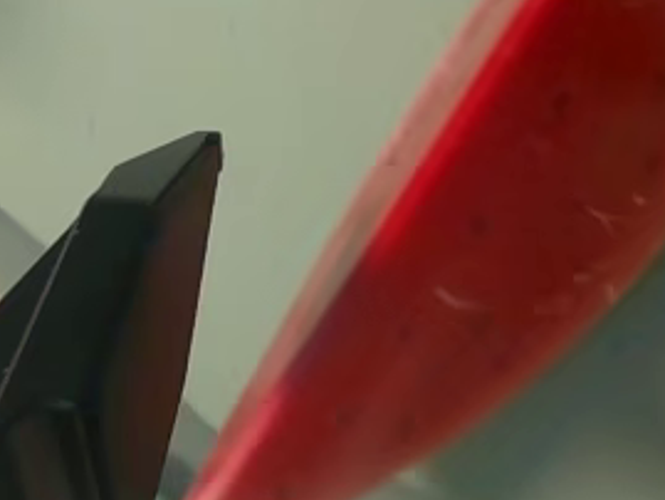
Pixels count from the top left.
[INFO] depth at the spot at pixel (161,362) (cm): 10.2
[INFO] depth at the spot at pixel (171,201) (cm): 10.4
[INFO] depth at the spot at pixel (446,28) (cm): 17.1
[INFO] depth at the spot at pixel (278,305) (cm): 20.8
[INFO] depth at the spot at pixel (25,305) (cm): 9.1
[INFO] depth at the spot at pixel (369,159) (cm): 18.7
